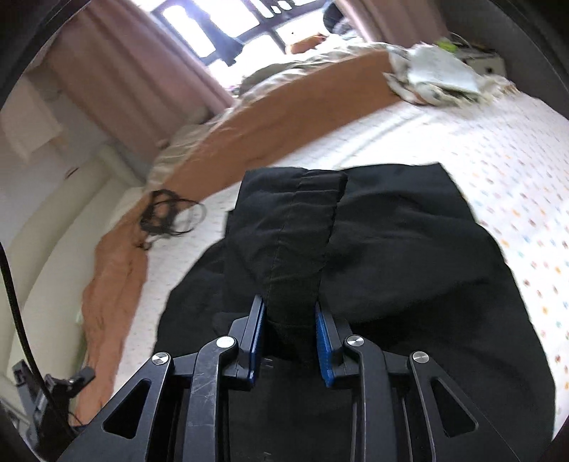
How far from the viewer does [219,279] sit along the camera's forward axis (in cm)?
32.5

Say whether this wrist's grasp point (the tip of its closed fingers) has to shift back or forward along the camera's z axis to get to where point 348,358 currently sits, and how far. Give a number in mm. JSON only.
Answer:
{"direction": "back", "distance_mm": 57}

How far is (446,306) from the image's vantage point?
140 millimetres

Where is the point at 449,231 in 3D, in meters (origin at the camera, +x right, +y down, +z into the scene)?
(0.146, -0.011, 0.159)

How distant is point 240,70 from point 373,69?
4.892ft

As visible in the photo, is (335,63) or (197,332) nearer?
(197,332)

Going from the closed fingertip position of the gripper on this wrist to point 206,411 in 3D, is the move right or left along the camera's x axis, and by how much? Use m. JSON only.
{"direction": "left", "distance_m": 0.023}

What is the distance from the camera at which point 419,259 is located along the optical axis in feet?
0.551

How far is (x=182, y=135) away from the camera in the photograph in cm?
112.5

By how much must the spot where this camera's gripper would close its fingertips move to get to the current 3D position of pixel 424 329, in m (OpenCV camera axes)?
(0.110, 0.033, 0.014)

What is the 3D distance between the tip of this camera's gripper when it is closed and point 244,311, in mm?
41

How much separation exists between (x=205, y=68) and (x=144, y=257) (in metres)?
1.138

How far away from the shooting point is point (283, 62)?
0.704 meters

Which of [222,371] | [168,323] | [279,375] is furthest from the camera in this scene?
[168,323]

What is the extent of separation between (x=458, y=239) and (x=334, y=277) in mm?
127

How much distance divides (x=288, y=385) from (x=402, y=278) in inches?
5.64

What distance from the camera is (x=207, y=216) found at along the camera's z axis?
1.890 ft

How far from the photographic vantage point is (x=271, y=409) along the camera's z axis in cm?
16.6

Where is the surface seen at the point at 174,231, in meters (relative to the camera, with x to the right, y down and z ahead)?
(-0.341, -0.038, 0.594)

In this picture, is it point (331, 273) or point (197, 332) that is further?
point (197, 332)

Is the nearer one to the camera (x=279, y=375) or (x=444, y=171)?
(x=279, y=375)

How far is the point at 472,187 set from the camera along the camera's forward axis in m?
0.195

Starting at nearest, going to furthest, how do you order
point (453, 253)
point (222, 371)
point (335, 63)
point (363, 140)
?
point (222, 371) < point (453, 253) < point (363, 140) < point (335, 63)

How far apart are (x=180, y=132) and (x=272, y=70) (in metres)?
0.768

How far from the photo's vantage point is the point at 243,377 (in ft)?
0.206

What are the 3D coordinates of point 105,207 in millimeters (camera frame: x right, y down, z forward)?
(-1167, -237, 1029)

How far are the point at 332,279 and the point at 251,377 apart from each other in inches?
6.33
